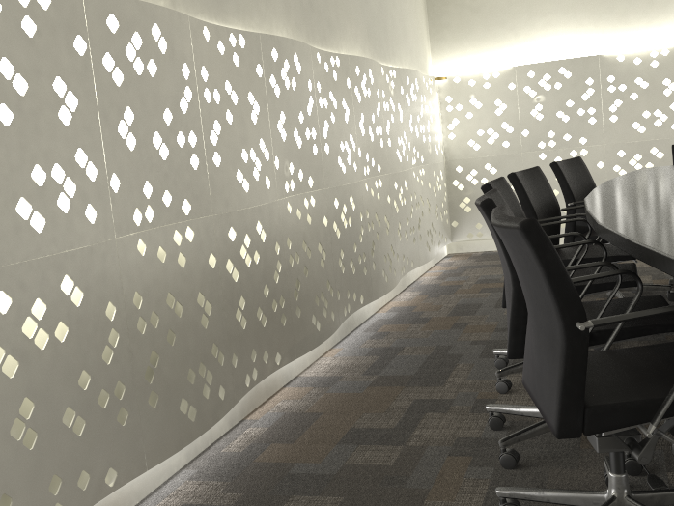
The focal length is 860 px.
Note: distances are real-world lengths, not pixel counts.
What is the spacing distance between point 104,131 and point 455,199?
478 centimetres

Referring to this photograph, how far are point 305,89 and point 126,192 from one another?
1578 millimetres

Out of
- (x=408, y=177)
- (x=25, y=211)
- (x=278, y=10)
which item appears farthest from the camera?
(x=408, y=177)

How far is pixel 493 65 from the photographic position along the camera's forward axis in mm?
6686

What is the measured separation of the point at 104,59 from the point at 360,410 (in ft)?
4.88

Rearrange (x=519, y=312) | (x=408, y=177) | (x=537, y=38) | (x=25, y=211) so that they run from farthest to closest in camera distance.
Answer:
(x=537, y=38)
(x=408, y=177)
(x=519, y=312)
(x=25, y=211)

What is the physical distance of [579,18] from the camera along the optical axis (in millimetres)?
6451

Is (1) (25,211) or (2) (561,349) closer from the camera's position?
(2) (561,349)

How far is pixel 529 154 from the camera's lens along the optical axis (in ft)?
21.6

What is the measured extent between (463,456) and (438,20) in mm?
4899

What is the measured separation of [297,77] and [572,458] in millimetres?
1994

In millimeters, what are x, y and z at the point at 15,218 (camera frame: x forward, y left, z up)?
(1876, 712, 76)

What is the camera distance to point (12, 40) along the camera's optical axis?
194 cm

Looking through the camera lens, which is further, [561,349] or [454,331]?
[454,331]

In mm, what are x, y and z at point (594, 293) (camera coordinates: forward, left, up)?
(2985, -887, -138)

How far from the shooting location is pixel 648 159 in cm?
631

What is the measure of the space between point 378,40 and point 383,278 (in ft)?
5.04

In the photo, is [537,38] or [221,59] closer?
[221,59]

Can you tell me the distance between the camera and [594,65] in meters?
6.33

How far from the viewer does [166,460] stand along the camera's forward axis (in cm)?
257

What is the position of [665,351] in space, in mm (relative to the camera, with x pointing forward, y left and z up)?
(2000, -757, -226)

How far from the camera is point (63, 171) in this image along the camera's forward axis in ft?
6.77

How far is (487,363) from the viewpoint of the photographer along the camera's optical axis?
352 cm
